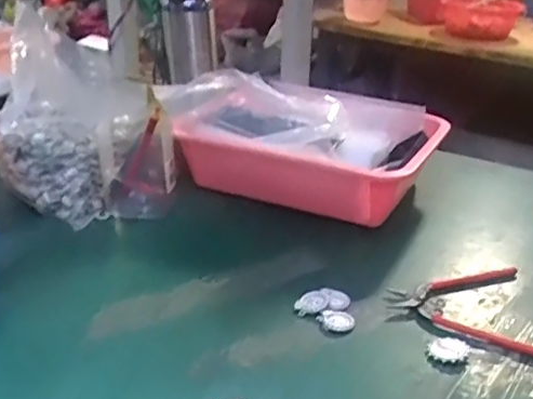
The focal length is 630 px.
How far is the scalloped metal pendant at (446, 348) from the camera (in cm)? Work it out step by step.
Edges: (426, 349), (470, 350)
Physical size ≈ 3.6 cm
Size in the image = sqrt((470 - 426)^2 + (350 - 349)^2) = 44 px
Distance = focal length * physical size / size in the image = 630 * 3.6 / 44 = 51.5 cm
